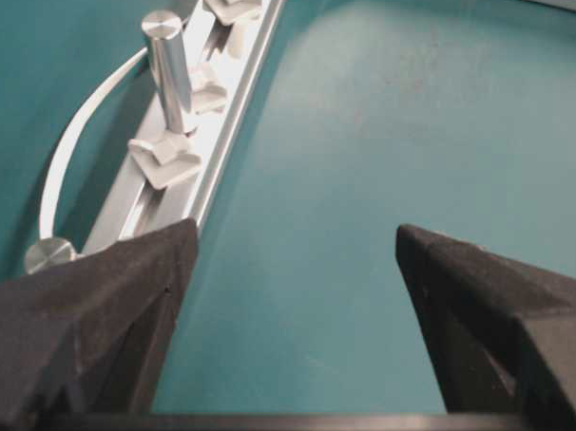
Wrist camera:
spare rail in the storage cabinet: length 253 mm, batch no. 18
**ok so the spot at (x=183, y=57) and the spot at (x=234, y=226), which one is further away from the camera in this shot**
Farther: the spot at (x=234, y=226)

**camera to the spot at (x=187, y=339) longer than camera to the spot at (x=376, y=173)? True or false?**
false

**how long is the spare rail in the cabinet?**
253 mm

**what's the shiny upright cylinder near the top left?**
It's a metal peg.

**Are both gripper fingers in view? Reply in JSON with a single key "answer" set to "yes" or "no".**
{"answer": "yes"}

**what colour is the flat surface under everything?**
teal green

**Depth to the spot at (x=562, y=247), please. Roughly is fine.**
Maybe 24 cm.

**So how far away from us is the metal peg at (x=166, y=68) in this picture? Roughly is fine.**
Around 18 cm.

